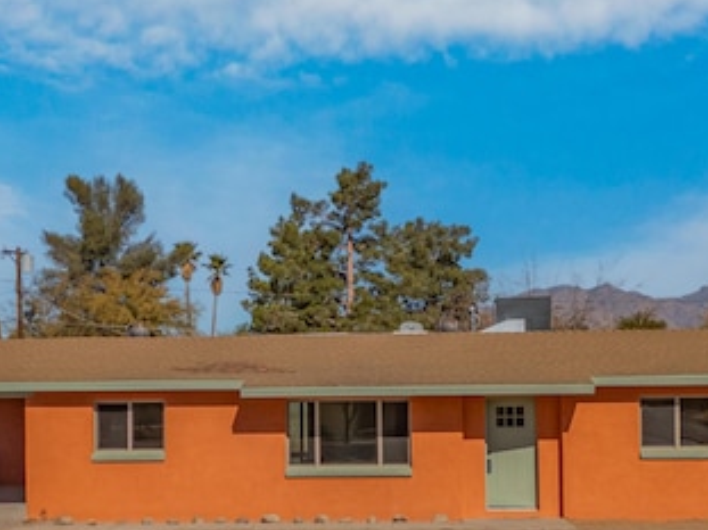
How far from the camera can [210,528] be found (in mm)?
16430

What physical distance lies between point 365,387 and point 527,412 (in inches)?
127

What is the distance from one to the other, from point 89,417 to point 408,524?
6008 millimetres

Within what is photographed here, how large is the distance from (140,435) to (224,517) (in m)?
2.15

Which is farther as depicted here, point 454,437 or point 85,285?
point 85,285

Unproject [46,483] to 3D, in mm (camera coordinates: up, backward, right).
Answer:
(-3927, -17313, -5518)

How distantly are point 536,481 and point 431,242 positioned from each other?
3557cm

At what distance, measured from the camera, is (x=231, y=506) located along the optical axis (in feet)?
56.3

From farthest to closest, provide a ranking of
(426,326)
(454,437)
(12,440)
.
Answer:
(426,326)
(12,440)
(454,437)

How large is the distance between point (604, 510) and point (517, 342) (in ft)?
13.2

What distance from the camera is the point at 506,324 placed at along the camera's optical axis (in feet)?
78.5

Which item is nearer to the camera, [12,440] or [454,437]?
[454,437]

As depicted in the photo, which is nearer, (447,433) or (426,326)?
(447,433)

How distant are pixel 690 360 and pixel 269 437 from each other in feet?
25.6

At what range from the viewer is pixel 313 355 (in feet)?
63.9

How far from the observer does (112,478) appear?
17.3m

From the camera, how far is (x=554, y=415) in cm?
1771

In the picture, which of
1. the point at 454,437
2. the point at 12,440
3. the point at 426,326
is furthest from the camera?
the point at 426,326

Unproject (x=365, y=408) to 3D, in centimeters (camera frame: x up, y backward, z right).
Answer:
(-257, -1739, 20)

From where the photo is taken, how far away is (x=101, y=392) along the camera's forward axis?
17347 millimetres

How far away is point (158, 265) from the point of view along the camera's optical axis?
57455 mm

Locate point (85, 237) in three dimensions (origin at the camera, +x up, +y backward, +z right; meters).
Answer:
(1.52, -57.31, -15.62)

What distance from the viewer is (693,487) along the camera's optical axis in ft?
57.1
